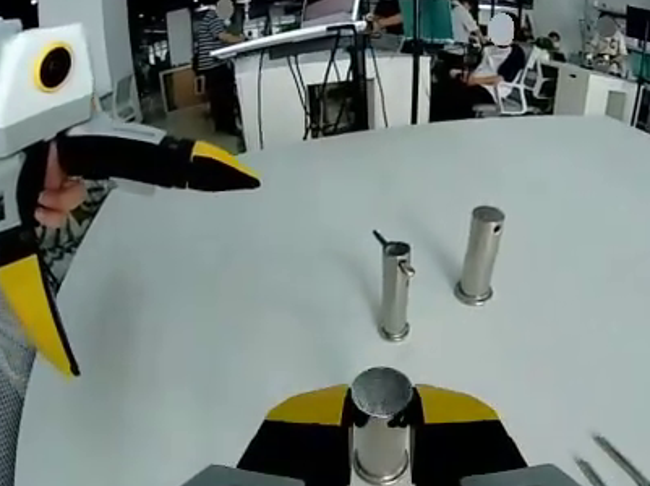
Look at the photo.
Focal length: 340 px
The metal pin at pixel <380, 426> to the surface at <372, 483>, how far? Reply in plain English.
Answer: Roughly 5.3 cm.
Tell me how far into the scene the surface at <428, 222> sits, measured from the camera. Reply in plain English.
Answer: Approximately 29.3 cm.
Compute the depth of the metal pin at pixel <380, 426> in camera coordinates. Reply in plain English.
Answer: The depth is 10.0 cm.
